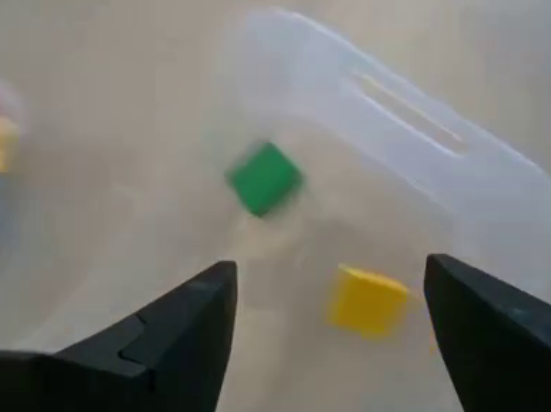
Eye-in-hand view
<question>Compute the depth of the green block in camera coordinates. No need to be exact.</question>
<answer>22 centimetres</answer>
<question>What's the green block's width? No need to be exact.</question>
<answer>3 centimetres</answer>
